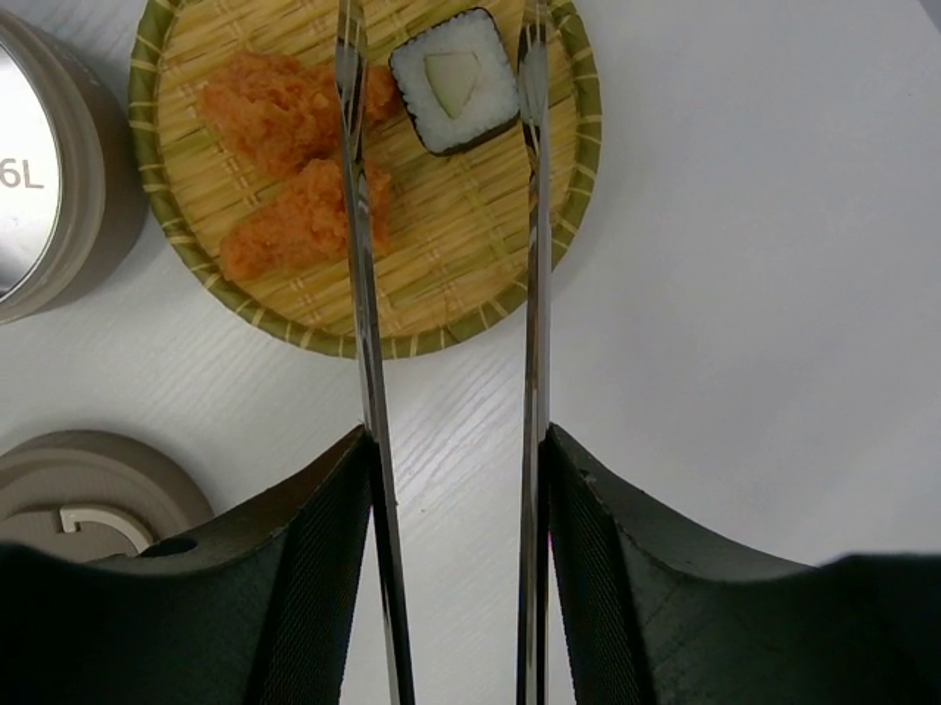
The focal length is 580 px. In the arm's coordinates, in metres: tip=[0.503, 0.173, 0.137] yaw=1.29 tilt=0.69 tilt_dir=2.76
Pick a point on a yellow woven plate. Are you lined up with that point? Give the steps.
Yellow woven plate: pixel (441, 279)
Spot straight below the gripper: (437, 353)
Gap right in the picture ≈ 0.002 m
Gap up in the picture ≈ 0.034 m
Picture right, in the arm's axes = (cos(yaw), sin(yaw)) = (cos(1.29), sin(1.29)) = (0.277, 0.961)
Picture up, in the arm's axes = (-sin(yaw), cos(yaw)) = (-0.961, 0.277)
Move = gap right × picture right + gap up × picture up = 0.002 × (0.277, 0.961) + 0.034 × (-0.961, 0.277) = (-0.032, 0.011) m
New position = tip + move = (0.503, 0.173) + (-0.032, 0.011) = (0.471, 0.184) m
Distance to move = √((-0.032)² + 0.011²) = 0.034 m
Lined up (within 0.02 m)? 0.034 ≥ 0.02, so no
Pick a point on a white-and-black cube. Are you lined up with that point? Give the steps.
White-and-black cube: pixel (455, 80)
Spot straight below the gripper: (437, 353)
Gap right in the picture ≈ 0.006 m
Gap up in the picture ≈ 0.107 m
Picture right, in the arm's axes = (cos(yaw), sin(yaw)) = (cos(1.29), sin(1.29)) = (0.277, 0.961)
Picture up, in the arm's axes = (-sin(yaw), cos(yaw)) = (-0.961, 0.277)
Move = gap right × picture right + gap up × picture up = 0.006 × (0.277, 0.961) + 0.107 × (-0.961, 0.277) = (-0.101, 0.035) m
New position = tip + move = (0.503, 0.173) + (-0.101, 0.035) = (0.402, 0.208) m
Distance to move = √((-0.101)² + 0.035²) = 0.107 m
Lined up (within 0.02 m)? 0.107 ≥ 0.02, so no
